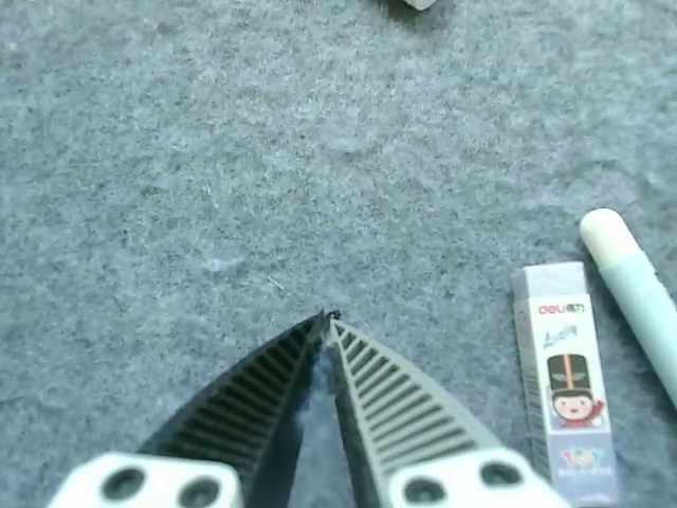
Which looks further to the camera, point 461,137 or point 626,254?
point 461,137

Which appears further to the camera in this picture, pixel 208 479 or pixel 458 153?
pixel 458 153

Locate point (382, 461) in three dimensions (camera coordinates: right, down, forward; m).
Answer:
(0.007, 0.034, 0.078)

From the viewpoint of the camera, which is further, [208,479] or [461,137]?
[461,137]

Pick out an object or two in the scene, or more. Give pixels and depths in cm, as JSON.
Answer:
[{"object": "eraser box", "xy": [563, 381], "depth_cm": 12.1}]

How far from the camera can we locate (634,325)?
0.127m

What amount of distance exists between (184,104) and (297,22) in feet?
0.160

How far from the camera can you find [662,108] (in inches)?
5.72

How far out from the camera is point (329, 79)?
0.531 feet

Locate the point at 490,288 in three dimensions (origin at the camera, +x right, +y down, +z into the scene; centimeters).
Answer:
(4.5, 1.0, 14.2)

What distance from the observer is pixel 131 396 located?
0.150 m

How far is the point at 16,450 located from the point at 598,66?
8.68 inches

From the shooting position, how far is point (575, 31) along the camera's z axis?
15.4cm

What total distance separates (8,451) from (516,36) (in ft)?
0.691

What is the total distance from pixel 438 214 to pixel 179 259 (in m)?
0.085

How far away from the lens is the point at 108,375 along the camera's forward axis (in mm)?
152

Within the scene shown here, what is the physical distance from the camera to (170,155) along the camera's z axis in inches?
6.46

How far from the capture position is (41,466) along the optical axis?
0.149 meters
